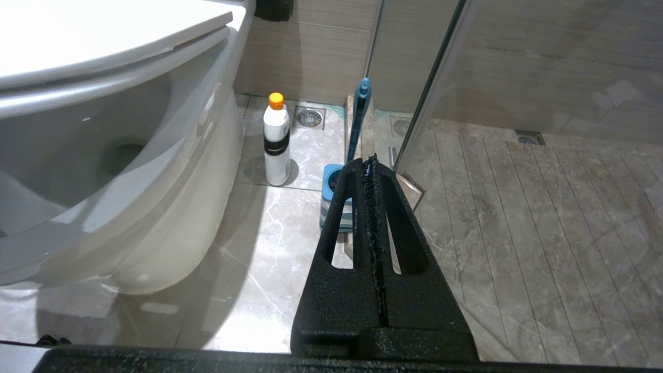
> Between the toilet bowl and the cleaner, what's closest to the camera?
The toilet bowl
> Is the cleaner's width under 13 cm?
Yes
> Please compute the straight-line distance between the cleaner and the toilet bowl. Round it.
43 cm
